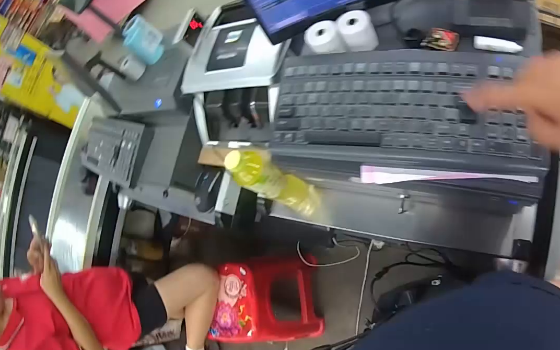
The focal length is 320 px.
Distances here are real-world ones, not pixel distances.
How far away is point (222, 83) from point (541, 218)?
0.66 m

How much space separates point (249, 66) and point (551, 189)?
0.62 meters

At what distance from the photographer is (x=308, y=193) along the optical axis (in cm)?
68.5

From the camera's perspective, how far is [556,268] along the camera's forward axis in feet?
1.25

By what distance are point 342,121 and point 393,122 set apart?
2.87 inches

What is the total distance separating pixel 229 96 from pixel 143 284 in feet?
4.22

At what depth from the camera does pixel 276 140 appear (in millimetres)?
478

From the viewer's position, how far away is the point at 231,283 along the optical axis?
1121 mm

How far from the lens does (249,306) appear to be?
107.0 centimetres

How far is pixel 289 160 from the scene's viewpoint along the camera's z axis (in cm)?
49.9

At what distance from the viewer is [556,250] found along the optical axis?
0.40 meters

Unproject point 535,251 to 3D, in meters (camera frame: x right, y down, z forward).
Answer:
(0.458, 0.138, 0.437)

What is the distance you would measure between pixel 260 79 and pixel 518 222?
0.52 m

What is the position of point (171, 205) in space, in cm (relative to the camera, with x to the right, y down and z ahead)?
(-29.0, 7.4, 81.6)

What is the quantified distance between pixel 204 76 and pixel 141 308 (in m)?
1.40

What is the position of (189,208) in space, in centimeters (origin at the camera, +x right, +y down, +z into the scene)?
(-23.4, 8.0, 79.7)

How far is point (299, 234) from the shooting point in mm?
1346

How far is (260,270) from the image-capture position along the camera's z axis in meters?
1.34
